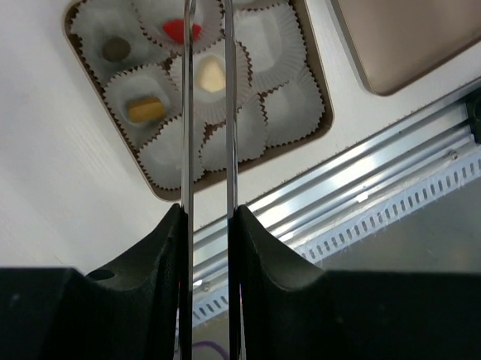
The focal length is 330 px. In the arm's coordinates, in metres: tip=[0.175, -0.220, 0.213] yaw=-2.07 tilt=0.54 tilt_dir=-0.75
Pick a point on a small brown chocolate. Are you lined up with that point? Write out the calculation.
Small brown chocolate: pixel (115, 49)
Where the gripper would land: (183, 128)
Gap right in the image ≈ -0.057 m
Gap up in the image ≈ 0.071 m
Image right, in the arm's axes = (cos(yaw), sin(yaw)) = (cos(-2.07), sin(-2.07)) = (-0.479, -0.878)
Image up, in the arm's axes = (-sin(yaw), cos(yaw)) = (0.878, -0.479)
Move = gap right × image right + gap up × image up = -0.057 × (-0.479, -0.878) + 0.071 × (0.878, -0.479) = (0.090, 0.016) m
New position = tip + move = (0.175, -0.220) + (0.090, 0.016) = (0.265, -0.204) m
Length of the move = √(0.090² + 0.016²) = 0.091 m
Lined up (within 0.02 m)? 0.091 ≥ 0.02, so no
